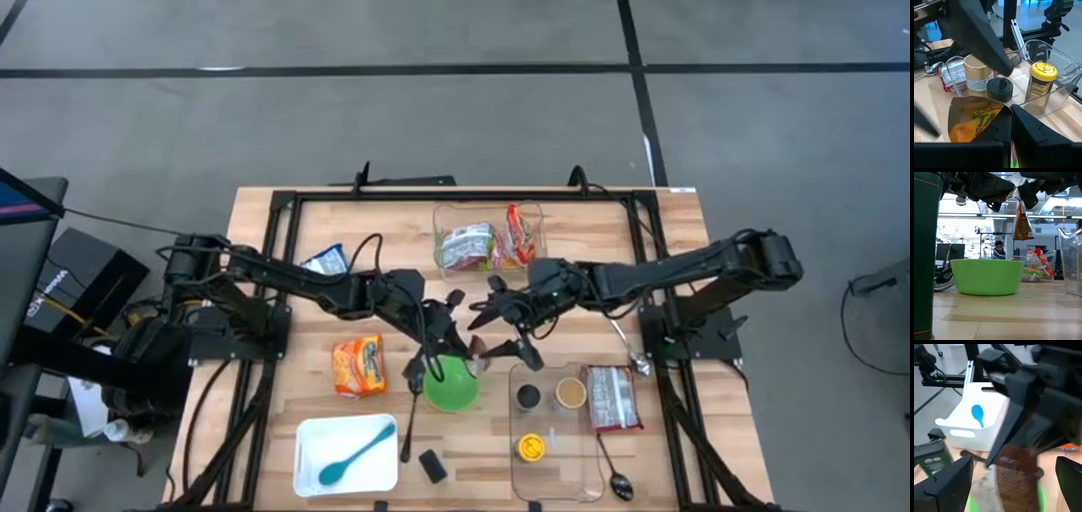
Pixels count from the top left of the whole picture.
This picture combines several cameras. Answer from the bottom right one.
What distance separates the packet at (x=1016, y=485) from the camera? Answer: 12.1 centimeters
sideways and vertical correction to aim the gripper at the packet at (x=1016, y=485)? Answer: Right 0.2 centimeters and down 2.1 centimeters
